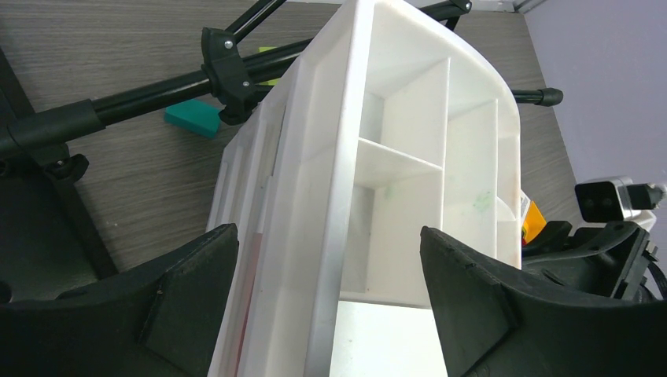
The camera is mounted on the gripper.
Input: Depth of pixel 527,262 from the viewer? No need to be exact.
Output: Approximately 252 mm.
Input: Let me check the distance from pixel 118,124 to pixel 321,58. No need to be exact.
Output: Approximately 258 mm.
Input: Depth estimate for pixel 68,357, please. No need to be exact.
Output: Approximately 57 mm.
